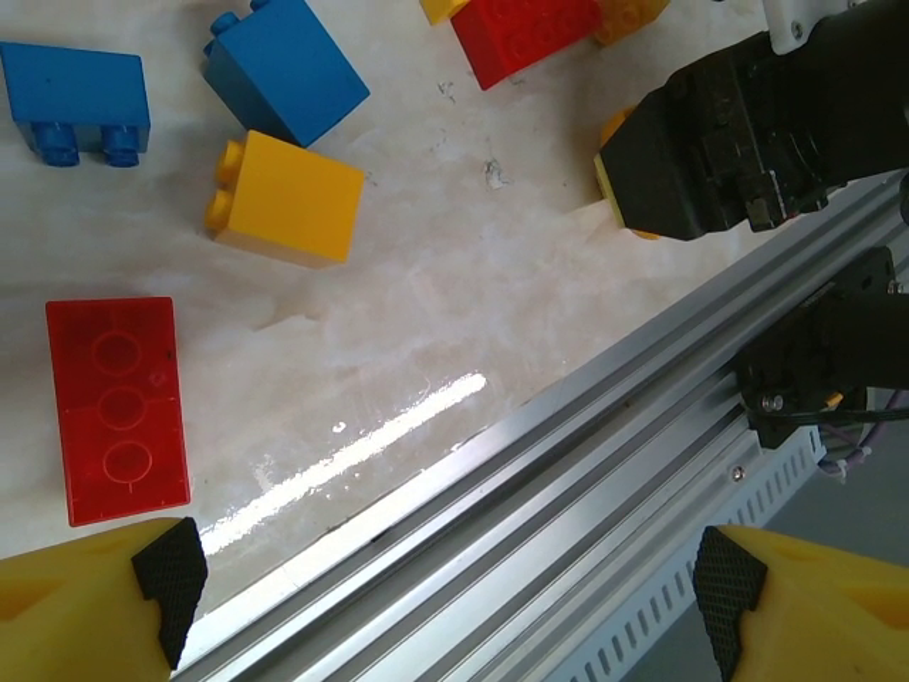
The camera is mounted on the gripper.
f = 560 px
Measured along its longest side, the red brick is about 63 mm.
